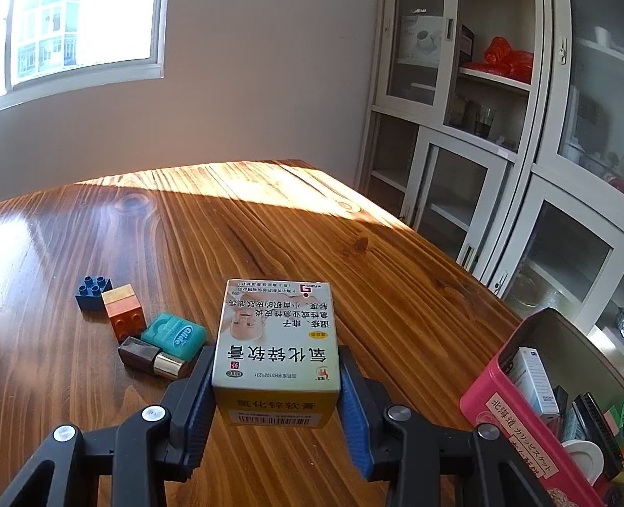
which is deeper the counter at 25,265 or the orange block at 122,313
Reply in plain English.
Ranking the counter at 25,265 and the orange block at 122,313 by depth, the farther comes out as the counter.

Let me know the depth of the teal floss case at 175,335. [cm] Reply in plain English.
By my estimate, the teal floss case at 175,335 is 23.2 centimetres from the camera.

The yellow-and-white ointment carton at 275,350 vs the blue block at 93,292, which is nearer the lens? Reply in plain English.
Looking at the yellow-and-white ointment carton at 275,350 and the blue block at 93,292, what sits nearer the lens is the yellow-and-white ointment carton.

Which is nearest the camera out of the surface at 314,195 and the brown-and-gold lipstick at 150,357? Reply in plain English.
Comparing the surface at 314,195 and the brown-and-gold lipstick at 150,357, the smaller distance from the camera belongs to the brown-and-gold lipstick at 150,357.

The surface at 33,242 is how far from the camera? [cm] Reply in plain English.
Measured from the camera, the surface at 33,242 is 33.3 centimetres away.

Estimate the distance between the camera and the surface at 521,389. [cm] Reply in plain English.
Relative to the camera, the surface at 521,389 sits at a depth of 21.1 centimetres.

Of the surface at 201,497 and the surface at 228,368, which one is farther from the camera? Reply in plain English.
As for the surface at 228,368 and the surface at 201,497, the farther away is the surface at 201,497.

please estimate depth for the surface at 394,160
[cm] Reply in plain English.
From the lens, the surface at 394,160 is about 160.8 centimetres away.

